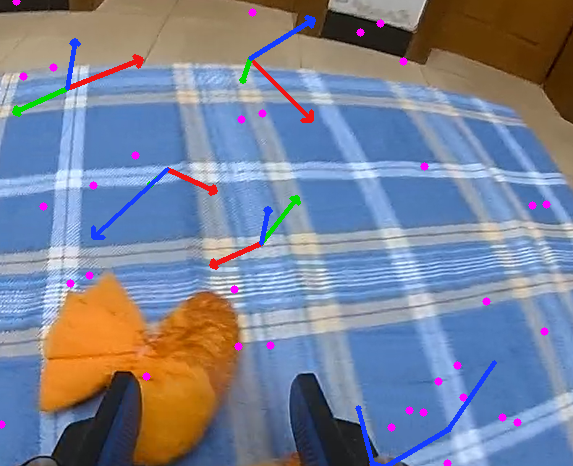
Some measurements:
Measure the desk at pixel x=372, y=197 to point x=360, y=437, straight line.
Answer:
6 inches
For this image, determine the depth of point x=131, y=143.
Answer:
9 inches
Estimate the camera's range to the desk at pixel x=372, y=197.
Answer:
9 inches
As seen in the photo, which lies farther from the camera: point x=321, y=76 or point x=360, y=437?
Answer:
Point x=321, y=76
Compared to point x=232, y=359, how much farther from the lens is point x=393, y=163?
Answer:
5 inches
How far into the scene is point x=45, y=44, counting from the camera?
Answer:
51 inches
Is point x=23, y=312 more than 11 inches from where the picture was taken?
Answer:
No
